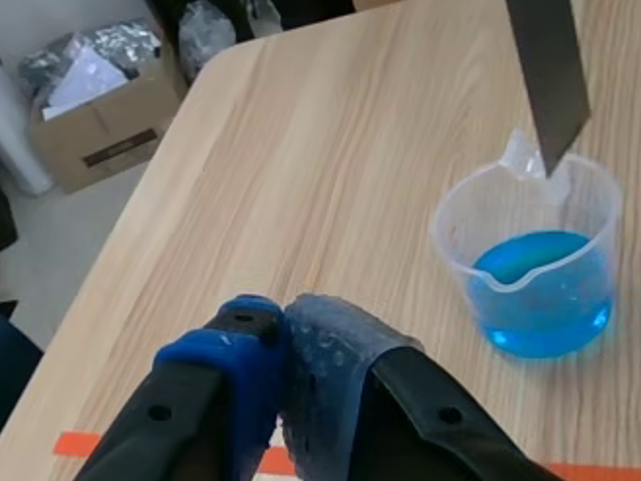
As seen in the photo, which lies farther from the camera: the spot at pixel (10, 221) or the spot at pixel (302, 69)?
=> The spot at pixel (10, 221) is further away.
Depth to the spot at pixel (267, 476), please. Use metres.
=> That's 0.456 m.
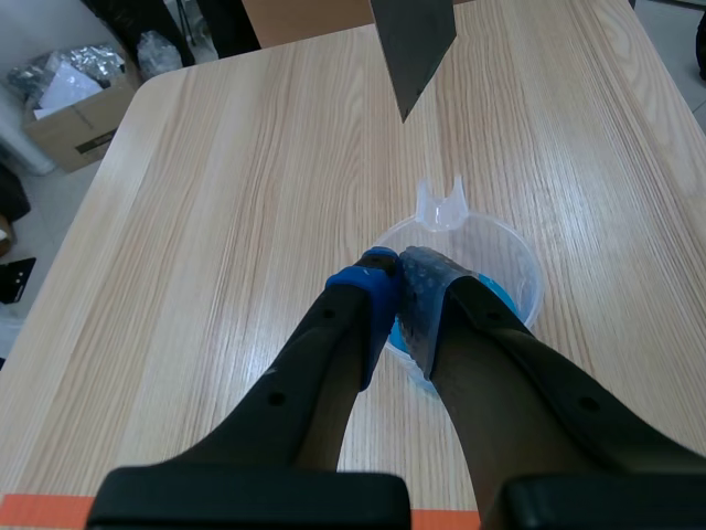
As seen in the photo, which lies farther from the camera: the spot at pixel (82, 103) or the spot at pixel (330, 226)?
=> The spot at pixel (82, 103) is further away.
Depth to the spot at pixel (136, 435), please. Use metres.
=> That's 0.316 m.
